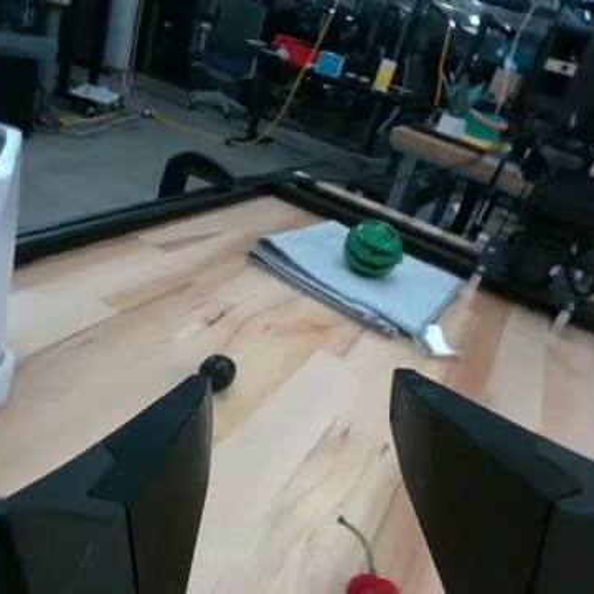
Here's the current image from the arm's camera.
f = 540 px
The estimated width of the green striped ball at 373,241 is 2.3 inches.
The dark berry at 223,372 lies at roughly 13.6 inches from the camera.
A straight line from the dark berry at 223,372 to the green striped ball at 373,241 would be 10.8 inches long.
